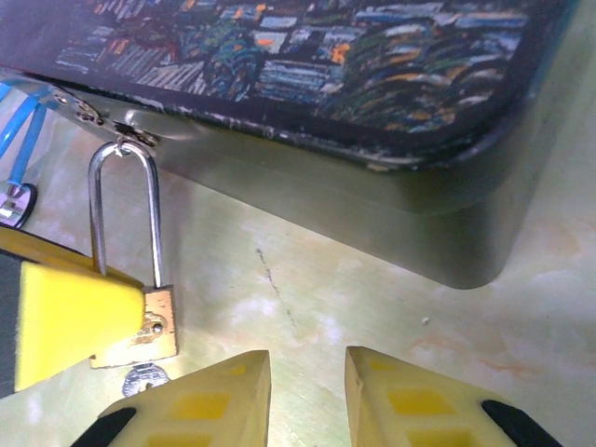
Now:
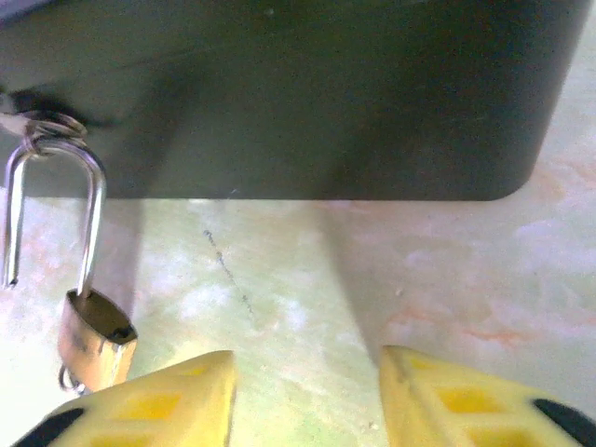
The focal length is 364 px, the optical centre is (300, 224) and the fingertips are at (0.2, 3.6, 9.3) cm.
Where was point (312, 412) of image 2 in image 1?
[342, 416]
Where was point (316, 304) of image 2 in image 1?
[350, 323]
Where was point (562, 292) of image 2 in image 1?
[569, 336]
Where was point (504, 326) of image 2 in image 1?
[516, 360]
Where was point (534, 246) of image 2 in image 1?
[548, 293]
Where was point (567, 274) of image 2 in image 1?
[576, 320]
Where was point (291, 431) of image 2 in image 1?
[322, 432]
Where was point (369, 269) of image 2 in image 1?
[400, 298]
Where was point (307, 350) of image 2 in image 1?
[340, 363]
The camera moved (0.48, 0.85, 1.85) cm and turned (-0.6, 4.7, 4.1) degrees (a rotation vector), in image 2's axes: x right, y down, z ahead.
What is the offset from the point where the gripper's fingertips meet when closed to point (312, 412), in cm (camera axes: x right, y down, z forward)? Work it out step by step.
Match in image 1: (342, 416)
Lens distortion: small
With the camera's turn undone = (342, 416) rotated by (0.6, -4.7, -4.1) degrees = (325, 407)
Disparity in x = 325 - 312 = 13 px
Pixels from centre = 325 - 300 = 25 px
Depth = (focal length × move right - pixels from centre × move ahead) / disparity = (364 × 0.48 - 25 × 1.85) / 13 = (174.72 - 46.25) / 13 = 128.47 / 13 = 9.9 cm
Right of the camera = (x - centre x) × depth / focal length = (312 - 300) × 9.9 / 364 = 0.3 cm
Down from the camera = (y - centre y) × depth / focal length = (412 - 224) × 9.9 / 364 = 5.1 cm
Offset = (right, down, depth) - fingertips = (0.3, 5.1, 9.9) - (0.2, 3.6, 9.3) = (0.1, 1.5, 0.6) cm
Between the fingers? maybe
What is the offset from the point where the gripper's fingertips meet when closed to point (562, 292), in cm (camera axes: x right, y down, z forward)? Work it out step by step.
Match in image 1: (569, 336)
Lens distortion: small
With the camera's turn undone = (569, 336) rotated by (0.6, -4.7, -4.1) degrees = (531, 308)
Disparity in x = 531 - 562 = -31 px
Pixels from centre = 531 - 300 = 231 px
Depth = (focal length × move right - pixels from centre × move ahead) / disparity = (364 × 0.48 - 231 × 1.85) / (-31) = (174.72 - 427.35) / (-31) = -252.63 / (-31) = 8.1 cm
Right of the camera = (x - centre x) × depth / focal length = (562 - 300) × 8.1 / 364 = 5.8 cm
Down from the camera = (y - centre y) × depth / focal length = (292 - 224) × 8.1 / 364 = 1.5 cm
Offset = (right, down, depth) - fingertips = (5.8, 1.5, 8.1) - (0.2, 3.6, 9.3) = (5.6, -2.1, -1.2) cm
Between the fingers? no
